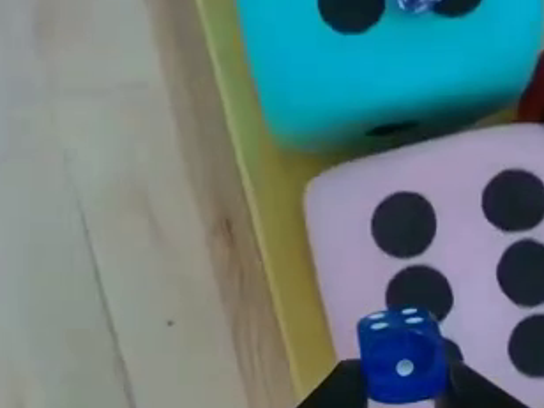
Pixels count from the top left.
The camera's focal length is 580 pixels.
how wide would u say the tiny blue die at <401, 354> is
(Unit: centimetres) Digits only. 1.4
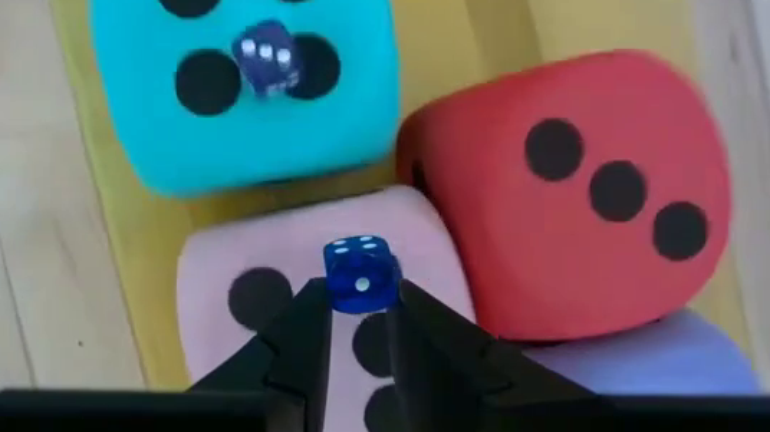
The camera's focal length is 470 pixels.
how wide would u say the small blue die at <358, 273> is
(Unit: centimetres) Digits only. 1.6
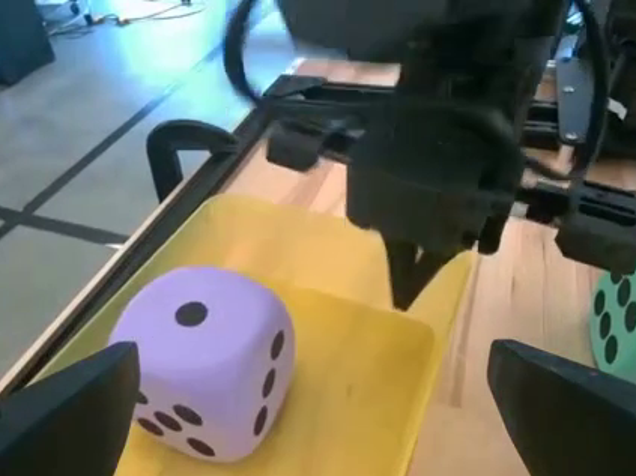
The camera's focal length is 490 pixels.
how wide would u say the purple die at <199, 361> is
(Unit: centimetres) Digits only. 10.2
